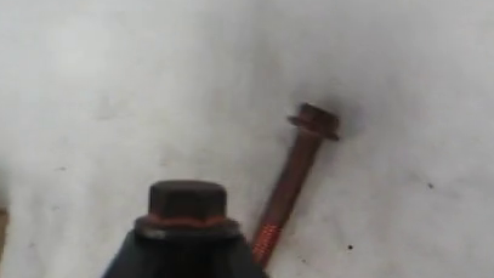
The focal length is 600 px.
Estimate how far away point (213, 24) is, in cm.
22.0
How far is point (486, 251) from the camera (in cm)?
18.7
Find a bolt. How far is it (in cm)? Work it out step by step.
Pixel: (316, 124)
Edges: (257, 227), (323, 110)
Span in pixels = √((323 − 257)² + (227 − 110)²) = 134 px
Actual span ≈ 4.7 cm
Depth = focal length × actual span ÷ span in pixels = 600 × 4.7 ÷ 134 = 21.0 cm
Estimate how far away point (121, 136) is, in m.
0.233
